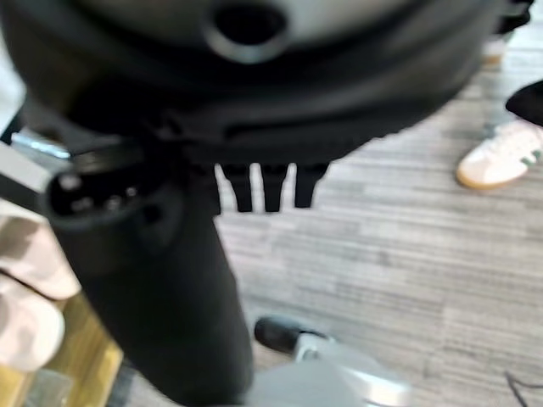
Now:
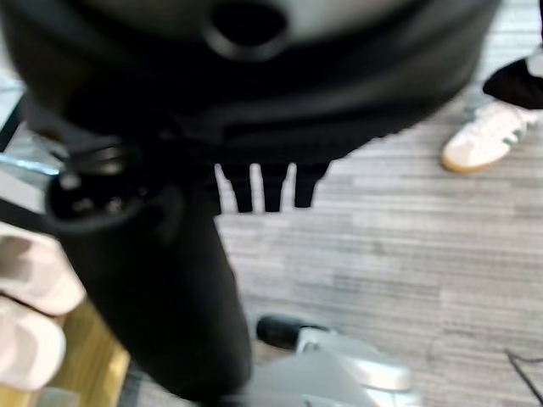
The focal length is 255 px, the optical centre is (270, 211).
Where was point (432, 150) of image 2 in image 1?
[447, 164]
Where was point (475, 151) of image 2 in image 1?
[492, 168]
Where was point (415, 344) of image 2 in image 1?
[413, 360]
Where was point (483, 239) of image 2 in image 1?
[492, 259]
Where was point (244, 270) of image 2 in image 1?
[246, 269]
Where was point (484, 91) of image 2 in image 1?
[507, 109]
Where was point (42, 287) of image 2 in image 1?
[45, 271]
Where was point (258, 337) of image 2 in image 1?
[255, 338]
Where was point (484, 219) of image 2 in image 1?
[495, 238]
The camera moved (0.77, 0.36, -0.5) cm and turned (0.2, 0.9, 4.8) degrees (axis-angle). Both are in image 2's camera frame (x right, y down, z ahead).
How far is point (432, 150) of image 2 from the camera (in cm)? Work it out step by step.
In image 1: (447, 164)
Lens distortion: small
With the camera's turn undone = (447, 164) rotated by (-0.2, -0.9, -4.8) degrees = (437, 151)
Shift in x = 437 - 432 = 5 px, too small to triangulate
Depth by eye ≈ 62.9 cm
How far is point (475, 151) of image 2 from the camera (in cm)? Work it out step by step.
In image 1: (492, 168)
Lens distortion: small
With the camera's turn undone = (492, 168) rotated by (-0.2, -0.9, -4.8) degrees = (481, 151)
Shift in x = 481 - 475 = 6 px, too small to triangulate
Depth by eye ≈ 57.6 cm
